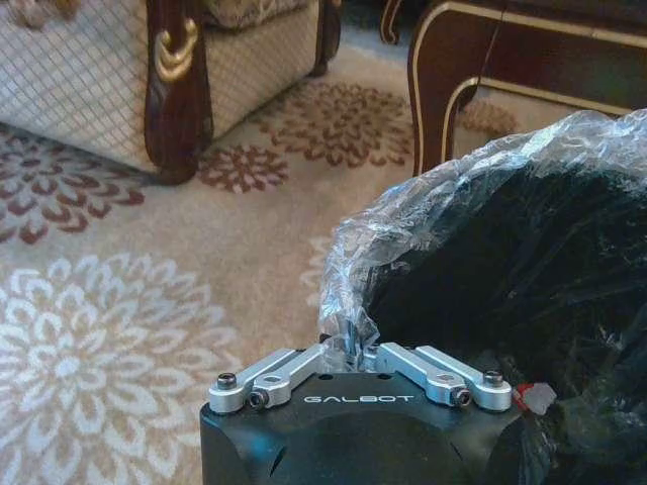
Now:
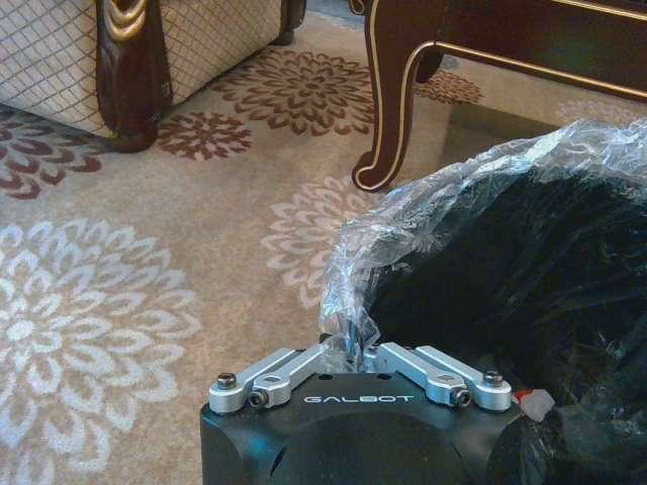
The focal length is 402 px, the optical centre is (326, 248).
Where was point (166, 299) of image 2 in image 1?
[207, 337]
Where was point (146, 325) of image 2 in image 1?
[187, 364]
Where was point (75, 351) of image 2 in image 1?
[118, 389]
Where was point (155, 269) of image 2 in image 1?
[196, 304]
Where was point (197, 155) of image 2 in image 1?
[236, 187]
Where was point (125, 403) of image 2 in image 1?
[167, 447]
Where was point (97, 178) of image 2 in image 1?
[140, 211]
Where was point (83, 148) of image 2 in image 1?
[128, 181]
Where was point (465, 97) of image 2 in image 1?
[500, 126]
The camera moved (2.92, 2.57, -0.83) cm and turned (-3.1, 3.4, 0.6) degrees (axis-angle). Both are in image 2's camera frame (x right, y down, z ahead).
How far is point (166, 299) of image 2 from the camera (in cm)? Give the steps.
Same point in image 1: (207, 337)
Lens distortion: small
With the camera's turn undone = (207, 337) rotated by (3.1, -3.4, -0.6) degrees = (183, 317)
Disparity in y = 317 - 299 = 18 px
Pixels from centre = 317 - 248 = 69 px
Depth = (focal length × move down - pixels from centre × move ahead) / disparity = (402 × 2.57 - 69 × (-0.83)) / 18 = (1033.14 - (-57.27)) / 18 = 1090.41 / 18 = 60.6 cm
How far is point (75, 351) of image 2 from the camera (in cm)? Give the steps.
Same point in image 1: (118, 389)
Lens distortion: small
With the camera's turn undone = (118, 389) rotated by (3.1, -3.4, -0.6) degrees = (92, 372)
Disparity in y = 372 - 351 = 21 px
Pixels from centre = 372 - 248 = 124 px
Depth = (focal length × move down - pixels from centre × move ahead) / disparity = (402 × 2.57 - 124 × (-0.83)) / 21 = (1033.14 - (-102.92)) / 21 = 1136.06 / 21 = 54.1 cm
